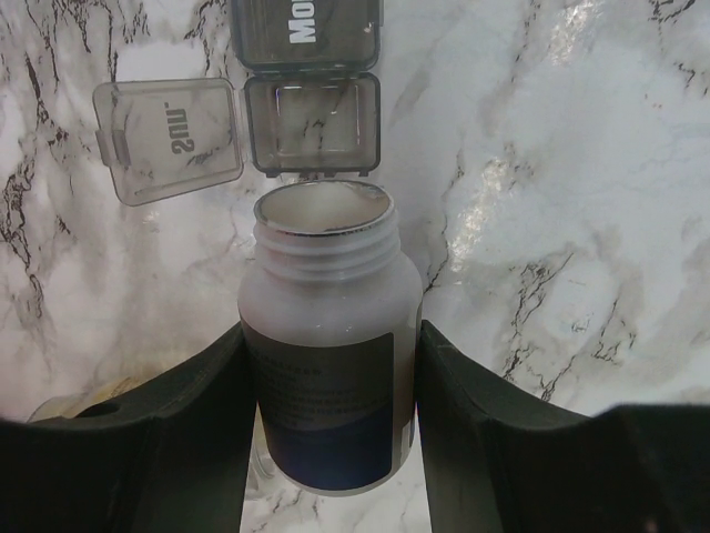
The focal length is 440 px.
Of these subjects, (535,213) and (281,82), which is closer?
(281,82)

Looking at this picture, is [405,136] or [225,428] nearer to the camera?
[225,428]

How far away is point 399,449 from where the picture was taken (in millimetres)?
129

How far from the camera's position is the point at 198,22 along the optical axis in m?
0.134

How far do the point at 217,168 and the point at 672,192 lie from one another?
14.9 centimetres

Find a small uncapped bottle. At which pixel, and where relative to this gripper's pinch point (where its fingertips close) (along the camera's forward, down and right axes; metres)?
(327, 366), offset (-0.046, 0.004, -0.001)

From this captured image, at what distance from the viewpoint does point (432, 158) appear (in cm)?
14.6

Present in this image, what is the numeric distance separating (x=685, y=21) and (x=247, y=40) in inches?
4.91

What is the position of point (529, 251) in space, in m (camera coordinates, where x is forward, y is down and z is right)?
(0.158, -0.007, 0.062)

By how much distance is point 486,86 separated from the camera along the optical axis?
0.445 feet

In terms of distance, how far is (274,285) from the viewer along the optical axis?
10.3 centimetres

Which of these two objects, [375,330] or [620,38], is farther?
[620,38]

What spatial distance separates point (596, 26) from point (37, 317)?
0.773ft

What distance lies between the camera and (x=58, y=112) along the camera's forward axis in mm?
148

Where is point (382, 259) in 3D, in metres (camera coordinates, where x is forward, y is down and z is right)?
(0.103, -0.003, 0.006)

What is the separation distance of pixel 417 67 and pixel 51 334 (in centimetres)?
18.7

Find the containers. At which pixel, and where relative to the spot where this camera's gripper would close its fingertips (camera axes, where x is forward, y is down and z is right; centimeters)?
(311,33), offset (-3.7, -8.1, -0.6)

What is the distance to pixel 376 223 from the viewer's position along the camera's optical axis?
98 mm

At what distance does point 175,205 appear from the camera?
0.524 feet
